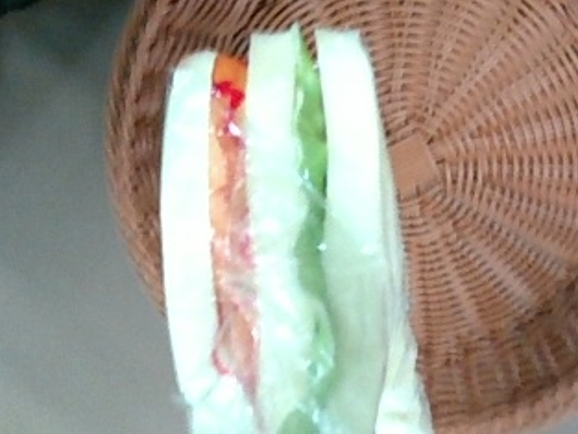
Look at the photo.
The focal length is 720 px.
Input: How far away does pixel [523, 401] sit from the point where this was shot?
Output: about 35.5 centimeters
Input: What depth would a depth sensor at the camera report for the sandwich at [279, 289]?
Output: about 13.2 centimeters
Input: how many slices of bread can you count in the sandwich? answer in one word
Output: three
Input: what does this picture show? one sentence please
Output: a sandwich with white bread and colorful fillings in clear wrap, in front of a brown woven basket.
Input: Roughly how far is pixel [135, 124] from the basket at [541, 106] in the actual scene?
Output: about 20.2 centimeters
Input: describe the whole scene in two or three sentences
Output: a layered sandwich in clear plastic wrap stands out in the middle, with pale bread and orange, red and green fillings. behind it is a round brown wicker basket with a woven pattern spreading out from its center. the surface on the left is plain and grayish.
